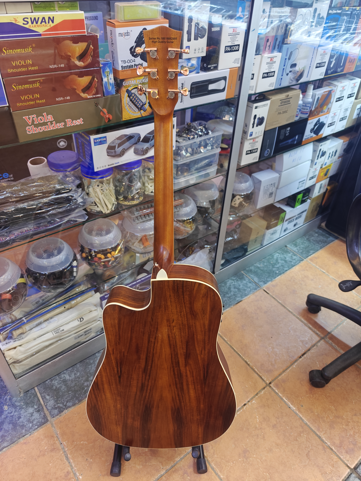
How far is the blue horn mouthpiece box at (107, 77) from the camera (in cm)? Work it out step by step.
Endpoints: (105, 59), (109, 95)
True size ≈ 9.0 cm
Apparent size = √((109 - 105)² + (95 - 59)²) = 36 px
Focal length ≈ 330 px
Depth = focal length × true size / apparent size = 330 × 9.0 / 36 = 82.5 cm
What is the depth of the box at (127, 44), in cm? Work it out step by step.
Endpoints: (106, 26), (168, 26)
True size ≈ 15.0 cm
Apparent size = 168 - 106 = 62 px
Depth = focal length × true size / apparent size = 330 × 15.0 / 62 = 79.8 cm
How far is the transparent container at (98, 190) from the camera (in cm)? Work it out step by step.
Endpoints: (85, 162), (91, 212)
True size ≈ 15.3 cm
Apparent size = √((91 - 85)² + (212 - 162)²) = 50 px
Depth = focal length × true size / apparent size = 330 × 15.3 / 50 = 101.0 cm
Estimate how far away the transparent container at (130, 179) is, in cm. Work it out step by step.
Endpoints: (127, 162), (129, 204)
True size ≈ 12.7 cm
Apparent size = √((129 - 127)² + (204 - 162)²) = 42 px
Depth = focal length × true size / apparent size = 330 × 12.7 / 42 = 99.8 cm
